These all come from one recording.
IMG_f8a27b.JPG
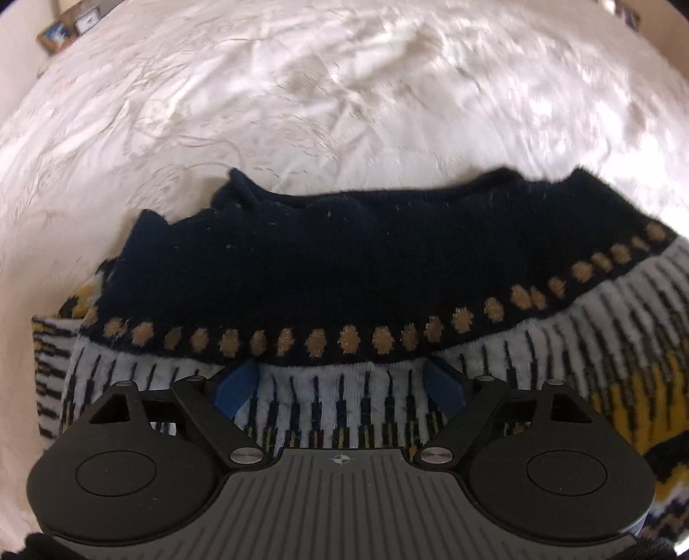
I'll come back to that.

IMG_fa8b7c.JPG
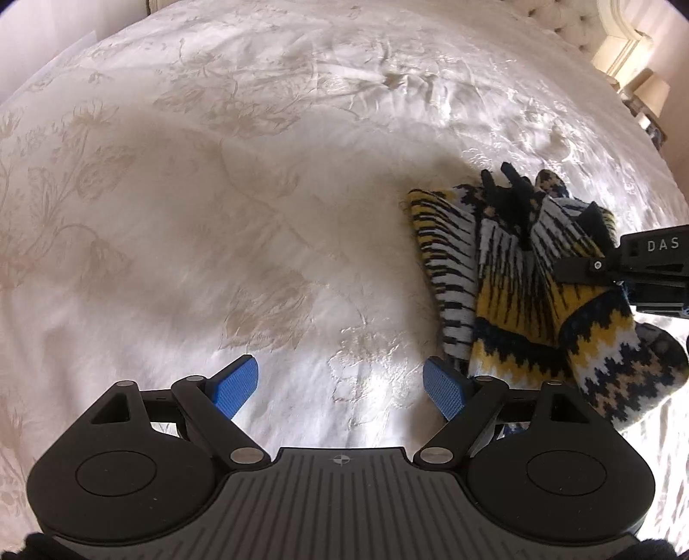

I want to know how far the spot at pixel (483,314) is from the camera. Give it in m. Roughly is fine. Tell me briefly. The depth is 0.21m.
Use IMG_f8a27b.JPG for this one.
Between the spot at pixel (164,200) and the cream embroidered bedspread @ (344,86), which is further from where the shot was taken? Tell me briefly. The farther one is the cream embroidered bedspread @ (344,86).
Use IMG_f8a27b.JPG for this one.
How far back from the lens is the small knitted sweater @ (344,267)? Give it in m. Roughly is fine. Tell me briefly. 0.16m, roughly.
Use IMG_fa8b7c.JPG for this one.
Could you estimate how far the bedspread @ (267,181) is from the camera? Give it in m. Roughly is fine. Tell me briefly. I'd estimate 0.23m.
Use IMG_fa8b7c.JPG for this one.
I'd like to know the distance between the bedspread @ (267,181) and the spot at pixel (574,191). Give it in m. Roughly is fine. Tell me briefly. Approximately 0.42m.
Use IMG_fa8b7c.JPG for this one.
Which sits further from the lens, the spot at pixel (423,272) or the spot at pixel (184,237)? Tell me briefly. The spot at pixel (423,272) is the farther one.
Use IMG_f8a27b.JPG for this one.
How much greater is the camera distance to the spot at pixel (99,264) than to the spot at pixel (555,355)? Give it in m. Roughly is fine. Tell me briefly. I'd say 0.04m.
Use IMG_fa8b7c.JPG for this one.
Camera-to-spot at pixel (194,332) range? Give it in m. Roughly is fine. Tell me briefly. Depth: 0.18m.
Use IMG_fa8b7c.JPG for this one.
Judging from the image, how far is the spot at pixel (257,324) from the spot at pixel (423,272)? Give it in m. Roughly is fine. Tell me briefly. Best guess: 0.12m.
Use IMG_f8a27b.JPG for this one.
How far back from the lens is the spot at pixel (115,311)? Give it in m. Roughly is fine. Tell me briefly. Approximately 0.15m.
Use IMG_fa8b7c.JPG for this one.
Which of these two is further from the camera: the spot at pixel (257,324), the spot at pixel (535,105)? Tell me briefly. My answer is the spot at pixel (535,105).
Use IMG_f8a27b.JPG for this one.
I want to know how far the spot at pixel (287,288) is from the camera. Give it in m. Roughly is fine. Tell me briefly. Maybe 0.15m.
